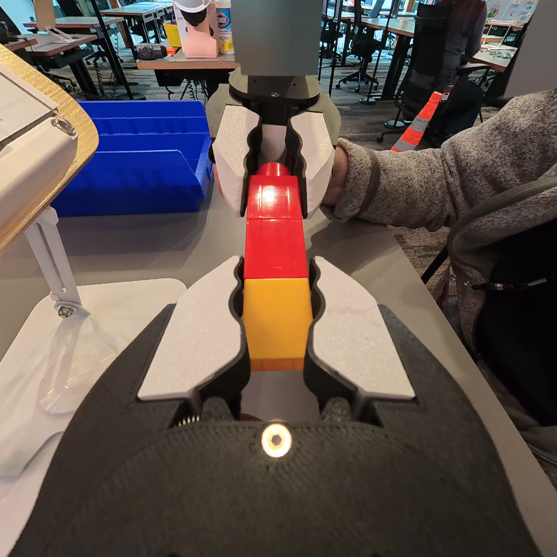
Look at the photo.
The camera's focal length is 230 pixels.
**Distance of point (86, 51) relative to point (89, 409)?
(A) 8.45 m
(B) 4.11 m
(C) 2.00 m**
(B) 4.11 m

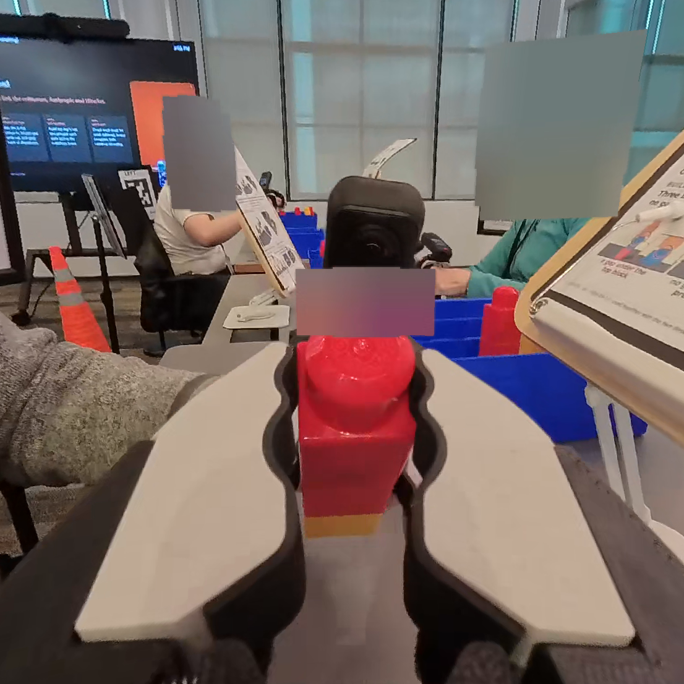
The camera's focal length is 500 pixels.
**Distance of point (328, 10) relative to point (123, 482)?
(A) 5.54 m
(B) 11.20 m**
(A) 5.54 m

